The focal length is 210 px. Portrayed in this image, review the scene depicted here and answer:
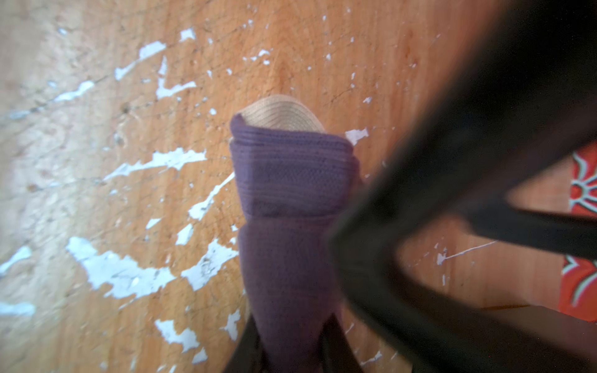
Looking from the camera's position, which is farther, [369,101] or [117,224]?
[369,101]

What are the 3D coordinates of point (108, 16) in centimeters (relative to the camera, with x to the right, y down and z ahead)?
(-7.0, -5.9, 8.1)

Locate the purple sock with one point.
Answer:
(290, 180)

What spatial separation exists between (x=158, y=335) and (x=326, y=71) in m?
0.152

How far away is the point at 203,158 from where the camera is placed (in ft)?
0.320

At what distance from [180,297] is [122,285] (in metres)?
0.023

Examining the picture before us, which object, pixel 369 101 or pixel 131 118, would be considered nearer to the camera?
pixel 131 118

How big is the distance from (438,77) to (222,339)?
23.3cm

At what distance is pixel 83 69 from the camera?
0.255ft

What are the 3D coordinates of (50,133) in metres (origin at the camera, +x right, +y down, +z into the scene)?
(-0.086, -0.016, 0.075)

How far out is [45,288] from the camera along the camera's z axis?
0.248 feet

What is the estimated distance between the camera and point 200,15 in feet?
0.310

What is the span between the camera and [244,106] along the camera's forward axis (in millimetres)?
105

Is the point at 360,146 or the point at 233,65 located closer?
the point at 233,65

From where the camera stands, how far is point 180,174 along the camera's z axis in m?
0.093

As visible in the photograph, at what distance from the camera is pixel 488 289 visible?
23.2 cm

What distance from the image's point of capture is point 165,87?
9.0cm

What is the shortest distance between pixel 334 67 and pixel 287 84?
0.115 ft
